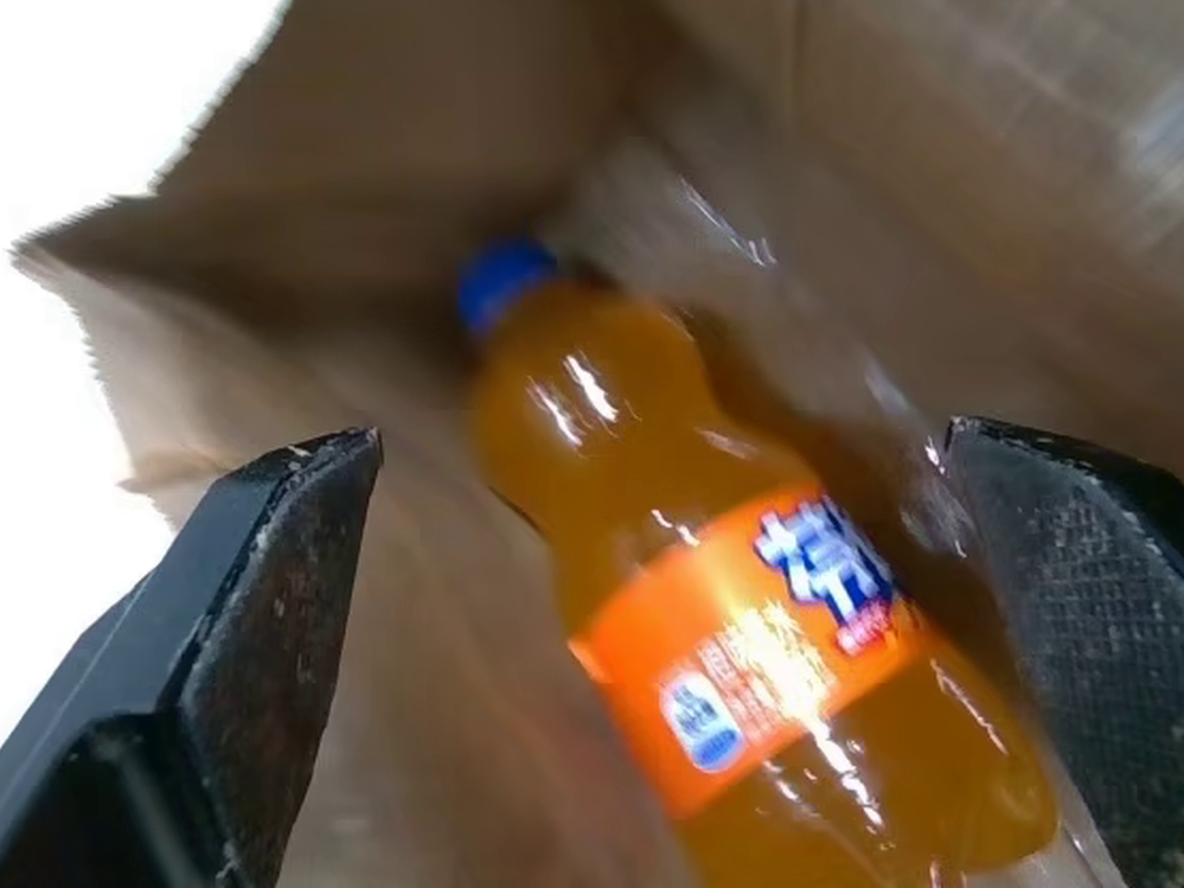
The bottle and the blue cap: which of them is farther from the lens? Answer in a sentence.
The more distant is the blue cap.

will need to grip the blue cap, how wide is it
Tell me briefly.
Around 24mm across.

